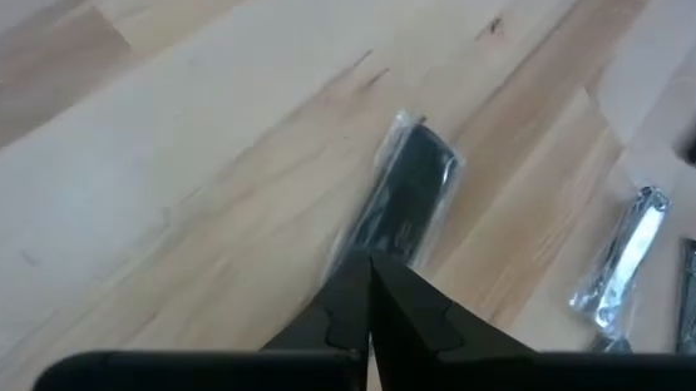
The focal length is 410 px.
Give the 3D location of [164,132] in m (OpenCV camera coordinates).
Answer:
(-0.061, -0.021, 0.134)

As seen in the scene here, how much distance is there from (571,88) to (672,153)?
3.54 inches

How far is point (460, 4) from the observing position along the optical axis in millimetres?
200

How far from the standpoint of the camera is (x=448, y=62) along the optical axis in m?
0.191

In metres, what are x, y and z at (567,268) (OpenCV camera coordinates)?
(0.107, 0.036, 0.201)

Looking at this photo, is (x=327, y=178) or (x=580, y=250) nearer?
(x=327, y=178)

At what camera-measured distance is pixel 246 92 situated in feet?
0.486

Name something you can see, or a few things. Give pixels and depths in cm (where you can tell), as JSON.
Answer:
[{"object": "clear-wrapped dark tube", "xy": [408, 192]}, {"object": "wrapped dark tube", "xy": [374, 234], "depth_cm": 16.0}]

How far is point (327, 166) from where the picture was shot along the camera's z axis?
157 mm

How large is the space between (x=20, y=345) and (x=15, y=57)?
85mm

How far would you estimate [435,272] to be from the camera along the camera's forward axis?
16.9cm

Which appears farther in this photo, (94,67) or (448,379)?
(94,67)

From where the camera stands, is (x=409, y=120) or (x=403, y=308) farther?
(x=409, y=120)

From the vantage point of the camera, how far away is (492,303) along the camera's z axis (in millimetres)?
179

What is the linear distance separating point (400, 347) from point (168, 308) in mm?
85

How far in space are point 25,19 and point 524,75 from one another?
0.210 meters

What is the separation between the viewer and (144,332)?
0.122m

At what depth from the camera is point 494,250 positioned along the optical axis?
18.4 cm
